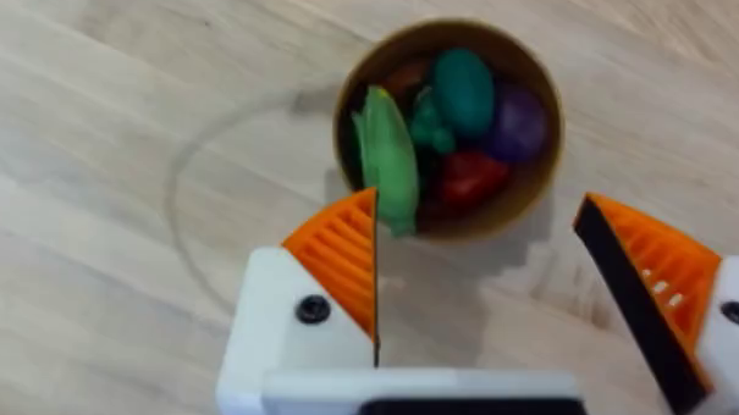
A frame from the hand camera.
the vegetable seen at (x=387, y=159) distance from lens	28.4 centimetres
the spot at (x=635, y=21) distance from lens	37.9 centimetres
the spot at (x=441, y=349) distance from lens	38.3 centimetres
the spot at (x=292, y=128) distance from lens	38.7 centimetres
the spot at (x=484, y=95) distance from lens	30.7 centimetres
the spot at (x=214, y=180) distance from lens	38.8 centimetres
